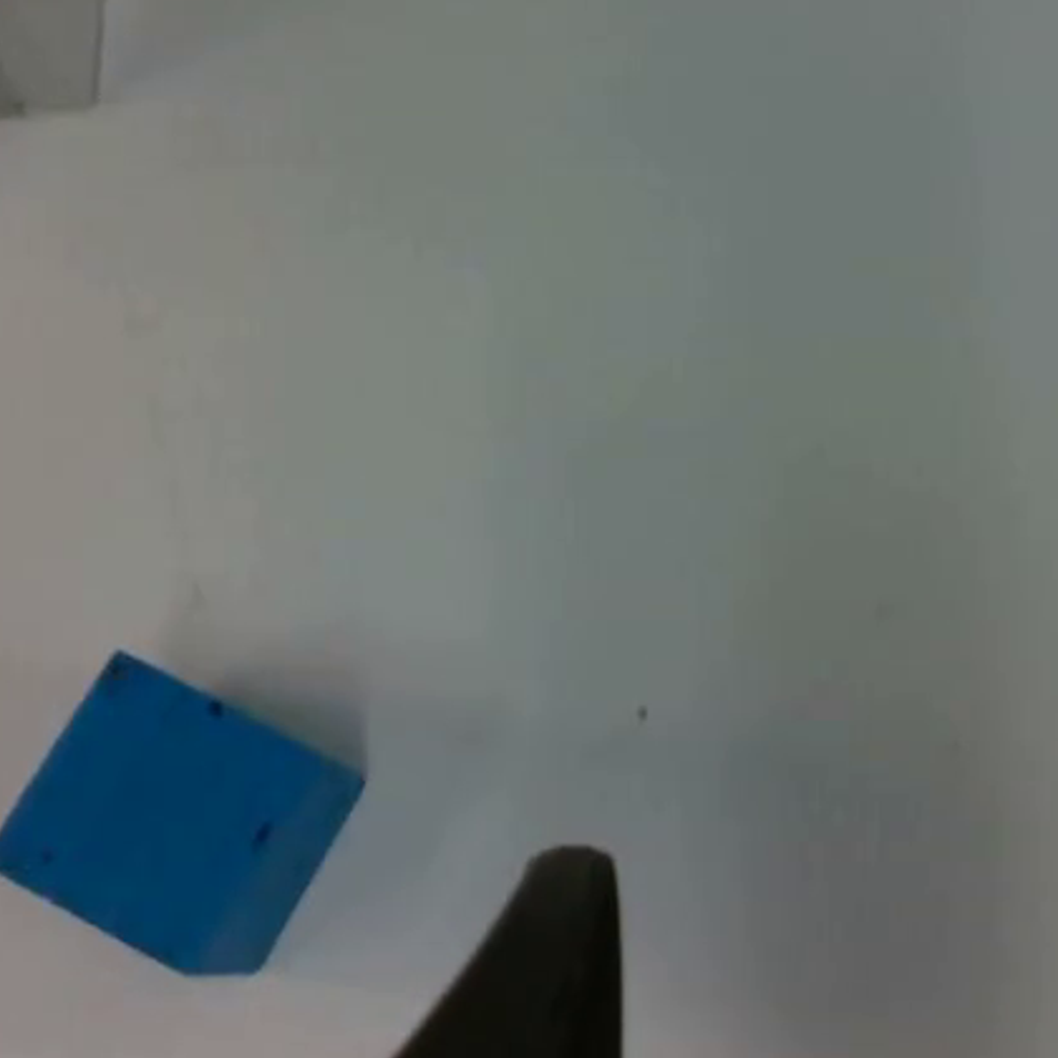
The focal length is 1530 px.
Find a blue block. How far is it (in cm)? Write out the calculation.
Location: (180, 824)
Edge pixels: (51, 752), (300, 891)
Span in pixels = √((300 - 51)² + (891 - 752)²) = 285 px
True span ≈ 6.1 cm
Depth = focal length · true span / span in pixels = 1530 · 6.1 / 285 = 32.7 cm
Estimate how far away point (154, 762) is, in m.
0.313
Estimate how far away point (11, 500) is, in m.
0.385
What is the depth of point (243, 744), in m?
0.315
